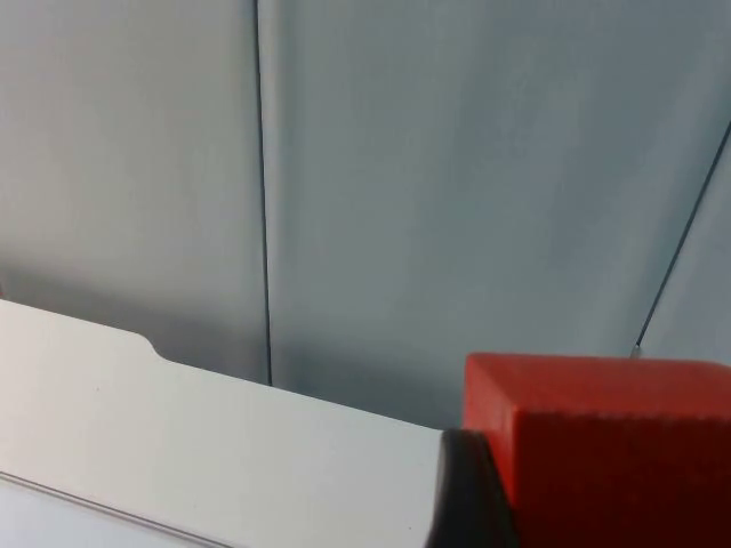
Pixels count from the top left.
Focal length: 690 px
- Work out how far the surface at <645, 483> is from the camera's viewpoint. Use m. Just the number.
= 0.090
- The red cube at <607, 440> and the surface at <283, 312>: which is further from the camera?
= surface at <283, 312>
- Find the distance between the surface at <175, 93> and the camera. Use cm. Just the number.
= 69.5
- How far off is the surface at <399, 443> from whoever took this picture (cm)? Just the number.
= 76.0
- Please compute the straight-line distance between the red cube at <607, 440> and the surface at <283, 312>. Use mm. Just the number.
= 749
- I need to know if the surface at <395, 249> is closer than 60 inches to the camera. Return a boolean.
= True
